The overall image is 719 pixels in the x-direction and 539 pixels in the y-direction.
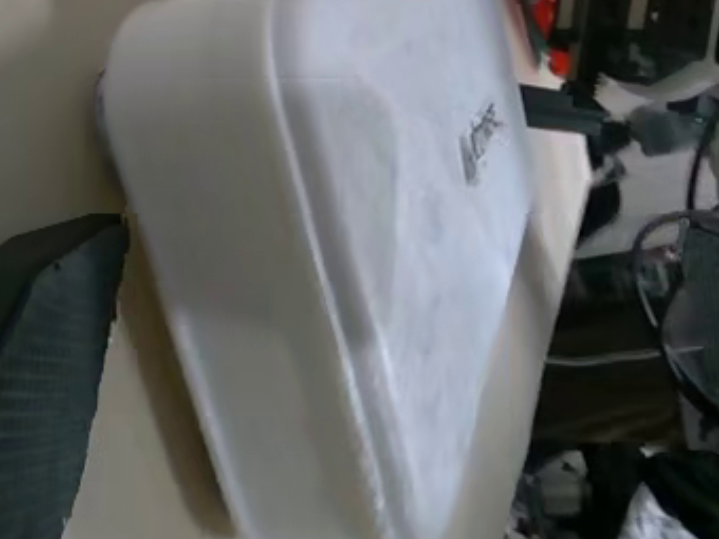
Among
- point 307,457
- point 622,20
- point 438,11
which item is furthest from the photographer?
point 622,20

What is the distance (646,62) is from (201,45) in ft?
0.803

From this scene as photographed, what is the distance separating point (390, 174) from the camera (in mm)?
111

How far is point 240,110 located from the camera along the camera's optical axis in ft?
0.291

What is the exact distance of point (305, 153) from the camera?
3.57 inches

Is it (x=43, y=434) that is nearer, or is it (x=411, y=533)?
(x=43, y=434)

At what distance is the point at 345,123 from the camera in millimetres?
98

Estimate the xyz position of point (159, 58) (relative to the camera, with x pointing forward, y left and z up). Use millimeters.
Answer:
(92, 23, 24)

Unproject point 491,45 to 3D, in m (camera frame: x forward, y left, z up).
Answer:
(0.210, -0.034, 0.057)

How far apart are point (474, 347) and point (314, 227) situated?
0.200 feet

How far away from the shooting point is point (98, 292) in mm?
85

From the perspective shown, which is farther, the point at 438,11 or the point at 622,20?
the point at 622,20

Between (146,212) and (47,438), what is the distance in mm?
31

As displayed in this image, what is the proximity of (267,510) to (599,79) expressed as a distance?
0.819ft

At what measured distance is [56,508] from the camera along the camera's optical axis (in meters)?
0.079

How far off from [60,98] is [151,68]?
0.018 m

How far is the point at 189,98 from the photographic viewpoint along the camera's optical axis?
90 millimetres

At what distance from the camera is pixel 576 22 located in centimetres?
30.8

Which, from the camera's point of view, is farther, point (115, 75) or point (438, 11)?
point (438, 11)

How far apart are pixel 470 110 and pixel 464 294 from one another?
0.139 ft

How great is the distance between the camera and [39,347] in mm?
73

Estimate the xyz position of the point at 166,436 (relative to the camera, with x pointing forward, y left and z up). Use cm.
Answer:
(11.7, 2.7, -2.3)

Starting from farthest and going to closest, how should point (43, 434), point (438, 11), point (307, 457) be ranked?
1. point (438, 11)
2. point (307, 457)
3. point (43, 434)
